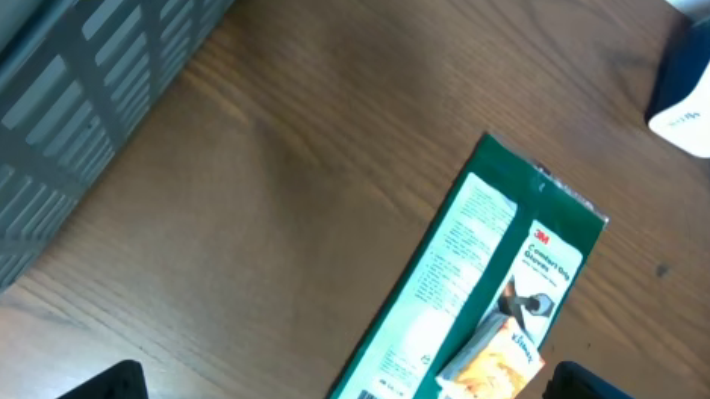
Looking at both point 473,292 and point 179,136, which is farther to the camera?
point 473,292

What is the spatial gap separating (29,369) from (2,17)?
28.6 cm

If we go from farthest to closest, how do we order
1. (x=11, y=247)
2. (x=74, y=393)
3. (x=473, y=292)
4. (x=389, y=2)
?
(x=389, y=2)
(x=473, y=292)
(x=11, y=247)
(x=74, y=393)

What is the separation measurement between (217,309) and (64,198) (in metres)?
0.13

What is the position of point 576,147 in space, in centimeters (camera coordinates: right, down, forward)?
(20.6, -4.8, 46.0)

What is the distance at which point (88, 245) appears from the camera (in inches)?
13.03

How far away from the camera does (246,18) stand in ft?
1.27

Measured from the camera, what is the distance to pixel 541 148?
17.67 inches

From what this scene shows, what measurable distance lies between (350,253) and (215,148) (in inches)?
5.07

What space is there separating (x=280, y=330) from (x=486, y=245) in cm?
17.9

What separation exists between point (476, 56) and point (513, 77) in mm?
41

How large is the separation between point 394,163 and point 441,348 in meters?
0.15

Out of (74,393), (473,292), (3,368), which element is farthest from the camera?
(473,292)

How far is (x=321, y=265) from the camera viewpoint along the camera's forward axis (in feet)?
1.23

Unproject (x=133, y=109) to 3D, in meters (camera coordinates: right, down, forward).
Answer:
(-0.120, -0.049, 0.266)

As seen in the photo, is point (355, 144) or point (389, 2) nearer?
point (355, 144)

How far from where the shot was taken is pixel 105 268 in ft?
1.09

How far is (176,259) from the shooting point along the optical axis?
0.35 metres

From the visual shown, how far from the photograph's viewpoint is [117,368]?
0.09m

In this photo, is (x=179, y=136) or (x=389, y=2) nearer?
(x=179, y=136)

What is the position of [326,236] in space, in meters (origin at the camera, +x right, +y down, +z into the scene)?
(-0.022, 0.029, 0.380)

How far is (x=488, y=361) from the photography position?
35.9 centimetres

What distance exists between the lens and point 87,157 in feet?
0.80
